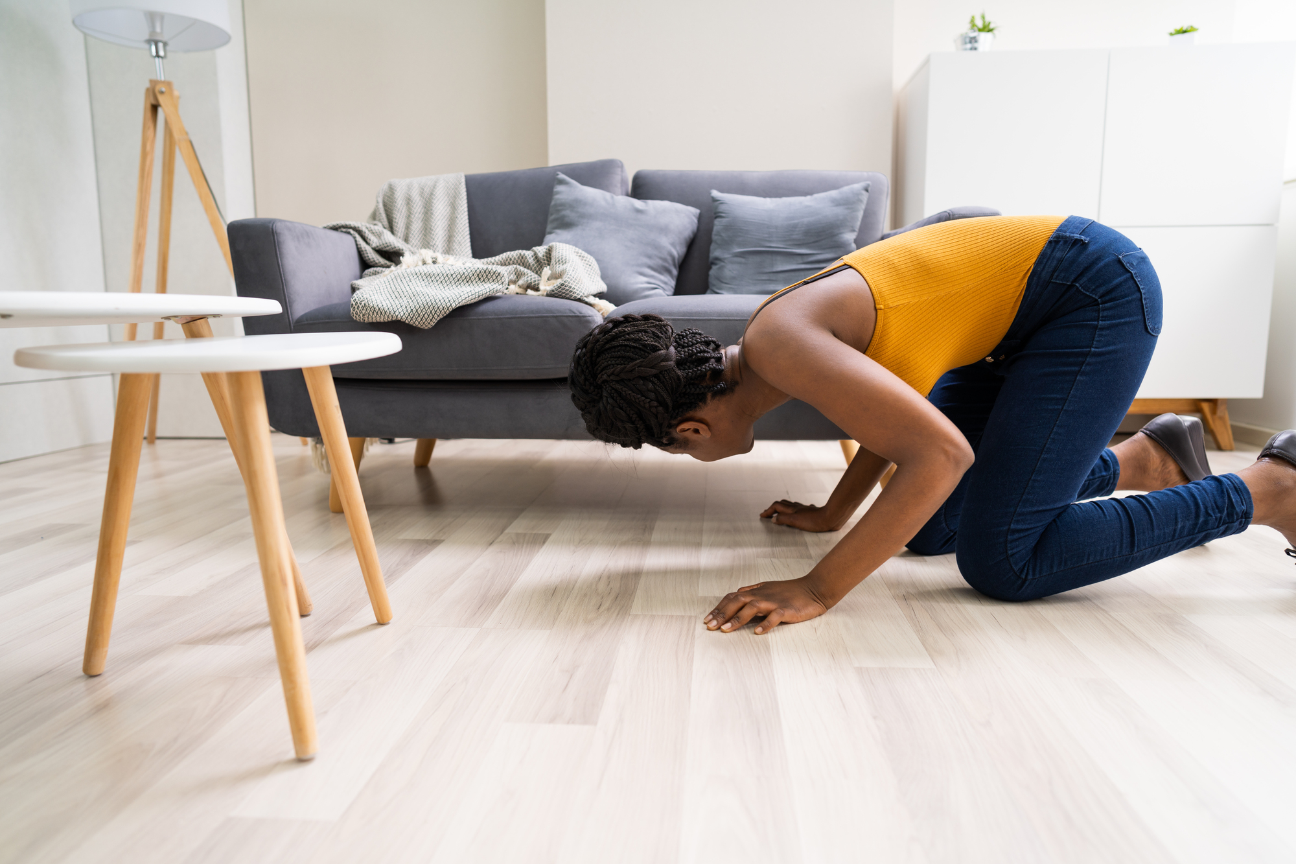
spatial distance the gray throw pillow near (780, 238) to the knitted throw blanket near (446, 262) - 0.8m
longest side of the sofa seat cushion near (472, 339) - 0.6m
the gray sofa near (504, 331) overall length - 1.4m
